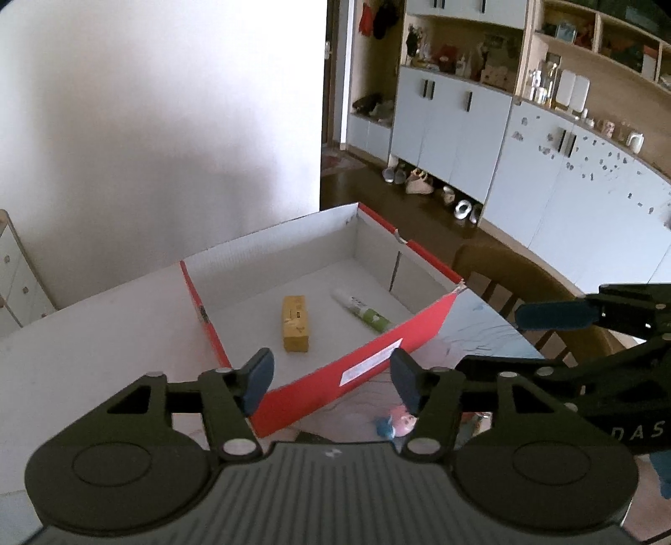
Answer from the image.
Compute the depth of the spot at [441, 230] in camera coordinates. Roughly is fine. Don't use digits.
Seven feet
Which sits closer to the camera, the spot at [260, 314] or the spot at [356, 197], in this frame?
The spot at [260, 314]
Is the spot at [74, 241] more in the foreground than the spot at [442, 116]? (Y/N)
Y
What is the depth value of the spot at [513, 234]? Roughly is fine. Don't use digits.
Six feet
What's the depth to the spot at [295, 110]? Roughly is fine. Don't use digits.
Four feet
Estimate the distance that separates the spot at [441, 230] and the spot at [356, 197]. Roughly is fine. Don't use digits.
Two feet
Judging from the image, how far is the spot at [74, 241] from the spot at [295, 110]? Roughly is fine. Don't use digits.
Three feet
